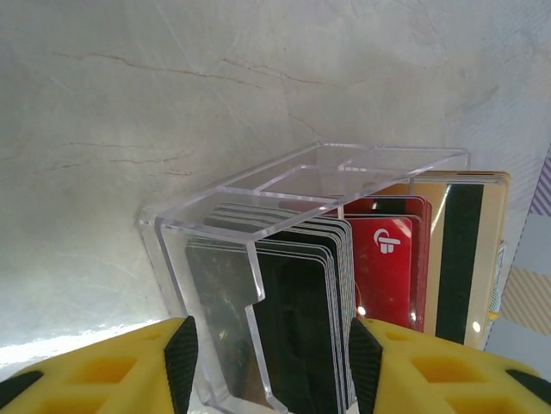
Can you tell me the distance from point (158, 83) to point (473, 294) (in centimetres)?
15.5

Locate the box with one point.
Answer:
(211, 294)

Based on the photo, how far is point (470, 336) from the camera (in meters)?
0.157

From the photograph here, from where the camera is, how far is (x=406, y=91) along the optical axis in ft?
0.689

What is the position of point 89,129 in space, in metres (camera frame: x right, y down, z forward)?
(-0.057, -0.025, 0.105)

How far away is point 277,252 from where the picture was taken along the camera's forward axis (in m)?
0.117

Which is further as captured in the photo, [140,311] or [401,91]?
[401,91]

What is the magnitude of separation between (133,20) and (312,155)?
0.318 feet

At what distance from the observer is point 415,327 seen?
0.146 metres

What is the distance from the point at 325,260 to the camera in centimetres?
11.2

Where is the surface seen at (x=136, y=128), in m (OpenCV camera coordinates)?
(-0.045, -0.027, 0.114)

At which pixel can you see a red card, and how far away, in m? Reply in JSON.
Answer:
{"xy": [387, 268], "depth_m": 0.137}

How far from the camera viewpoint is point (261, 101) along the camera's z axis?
0.143 metres

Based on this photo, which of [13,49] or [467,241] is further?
[467,241]

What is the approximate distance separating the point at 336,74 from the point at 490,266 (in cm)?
11.2

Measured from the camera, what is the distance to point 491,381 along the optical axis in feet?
0.191

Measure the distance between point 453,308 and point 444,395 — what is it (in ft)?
0.369

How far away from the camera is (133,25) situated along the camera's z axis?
0.106m

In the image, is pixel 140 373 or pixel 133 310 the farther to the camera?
pixel 133 310
